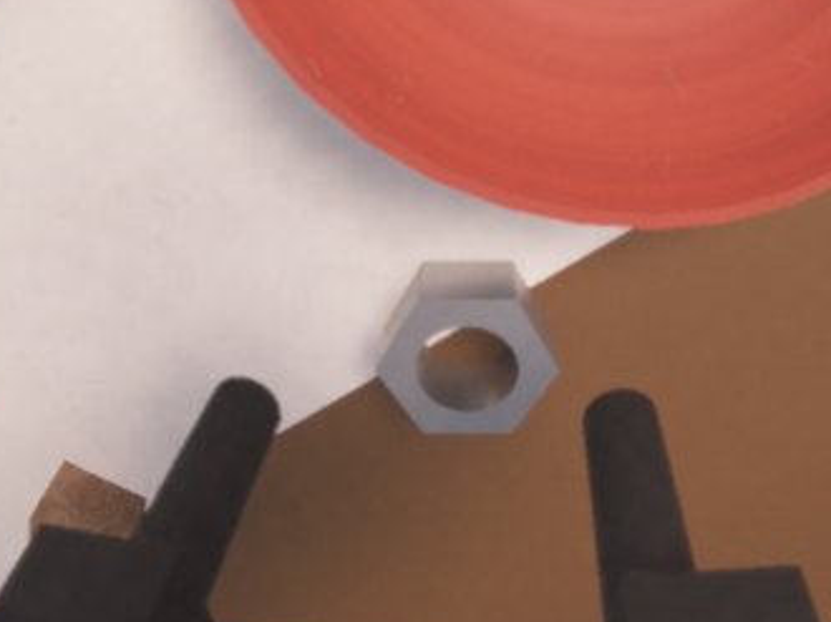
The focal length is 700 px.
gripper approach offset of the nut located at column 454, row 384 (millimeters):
55
